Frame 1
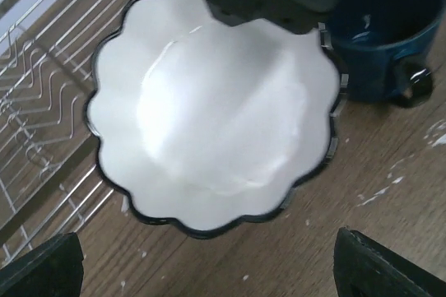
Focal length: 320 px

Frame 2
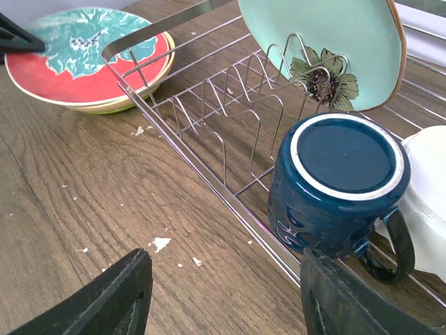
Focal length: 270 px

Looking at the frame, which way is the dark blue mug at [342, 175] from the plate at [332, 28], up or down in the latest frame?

down

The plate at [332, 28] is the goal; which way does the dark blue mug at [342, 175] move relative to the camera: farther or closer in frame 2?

farther

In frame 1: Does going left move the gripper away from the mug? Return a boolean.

true

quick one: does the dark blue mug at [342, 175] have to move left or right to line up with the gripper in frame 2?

left

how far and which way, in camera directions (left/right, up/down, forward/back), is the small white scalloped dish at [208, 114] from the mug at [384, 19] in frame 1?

163mm to the left, 92mm down, 91mm back

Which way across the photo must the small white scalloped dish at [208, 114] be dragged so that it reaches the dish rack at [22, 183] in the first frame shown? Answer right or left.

left

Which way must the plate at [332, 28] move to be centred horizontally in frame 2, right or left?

left

